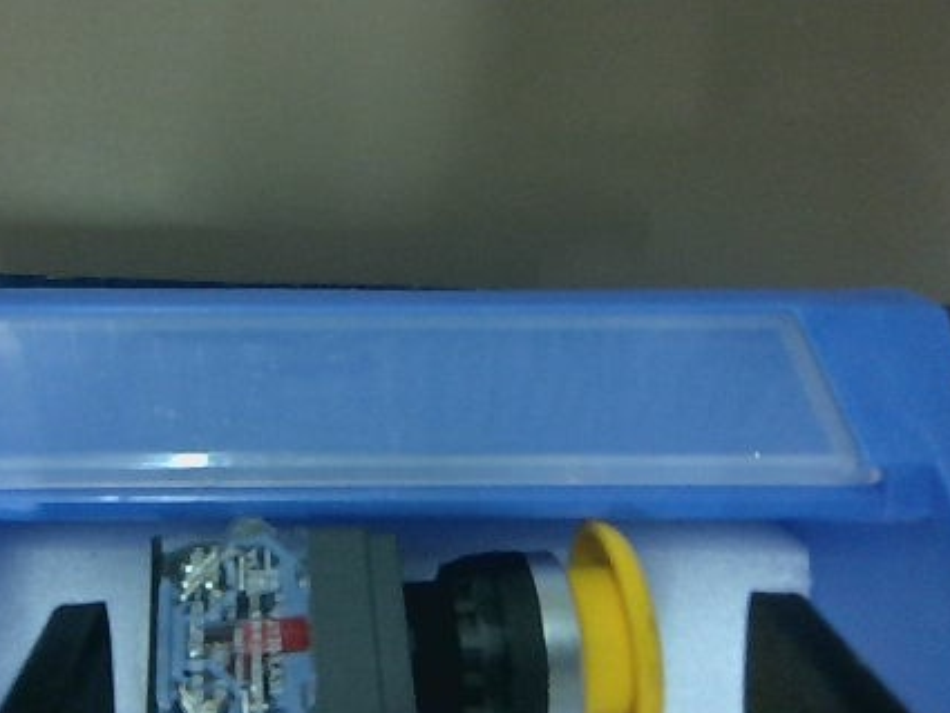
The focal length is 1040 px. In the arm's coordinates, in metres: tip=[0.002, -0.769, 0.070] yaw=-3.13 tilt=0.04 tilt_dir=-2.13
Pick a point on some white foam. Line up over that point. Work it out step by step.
White foam: at (12, 573)
Where the gripper would land: (417, 611)
Gap right in the picture: about -0.076 m
Gap up in the picture: about -0.008 m (measured in the arm's xy plane; from this camera angle, the point appears above the landing spot)
Picture right, in the arm's axes = (cos(yaw), sin(yaw)) = (cos(-3.13), sin(-3.13)) = (-1.000, -0.012)
Picture up, in the arm's axes = (-sin(yaw), cos(yaw)) = (0.012, -1.000)
Move = gap right * picture right + gap up * picture up = -0.076 * (-1.000, -0.012) + (-0.008) * (0.012, -1.000) = (0.076, 0.009) m
Target = tip + move = (0.002, -0.769) + (0.076, 0.009) = (0.078, -0.760) m
Distance to move = sqrt(0.076^2 + 0.009^2) = 0.077 m
Lined up already (within 0.02 m)? 0.077 >= 0.02, so no
